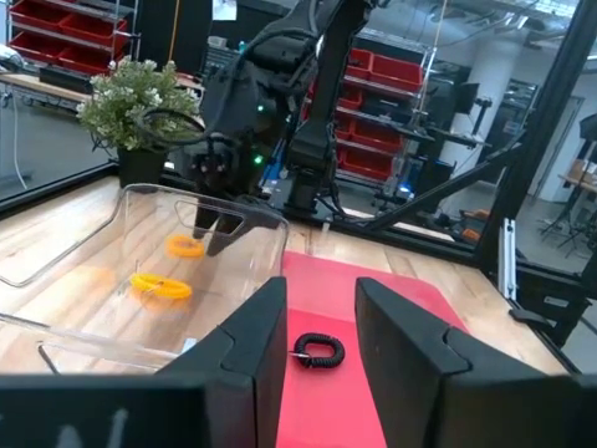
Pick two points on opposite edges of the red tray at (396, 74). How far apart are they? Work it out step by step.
Physical size ~ 48.1 cm
Edges: (372, 68), (421, 79)
Size in the image = sqrt((421 - 372)**2 + (79 - 68)**2) = 50 px
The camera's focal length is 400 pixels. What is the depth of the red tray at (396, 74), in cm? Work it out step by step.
Depth = focal length * physical size / size in the image = 400 * 48.1 / 50 = 384.8 cm
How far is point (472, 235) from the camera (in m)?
0.862
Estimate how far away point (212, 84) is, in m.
0.415
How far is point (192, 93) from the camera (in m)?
0.722
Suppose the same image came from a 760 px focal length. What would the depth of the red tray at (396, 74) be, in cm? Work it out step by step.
Depth = focal length * physical size / size in the image = 760 * 48.1 / 50 = 731.1 cm
